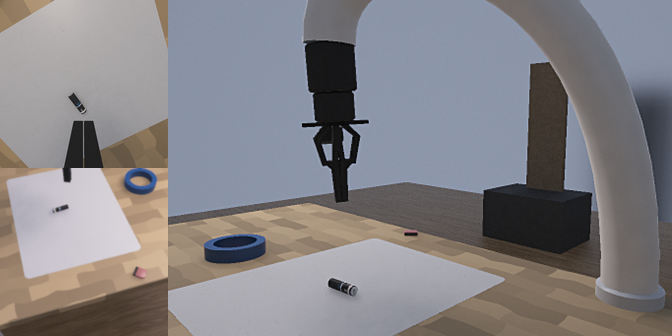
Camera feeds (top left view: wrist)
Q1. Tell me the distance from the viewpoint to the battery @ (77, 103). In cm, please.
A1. 21.7

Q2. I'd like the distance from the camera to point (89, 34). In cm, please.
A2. 19.7

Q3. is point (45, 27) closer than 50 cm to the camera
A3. yes

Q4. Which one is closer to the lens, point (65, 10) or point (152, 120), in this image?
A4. point (65, 10)

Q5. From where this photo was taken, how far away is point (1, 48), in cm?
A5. 19.3

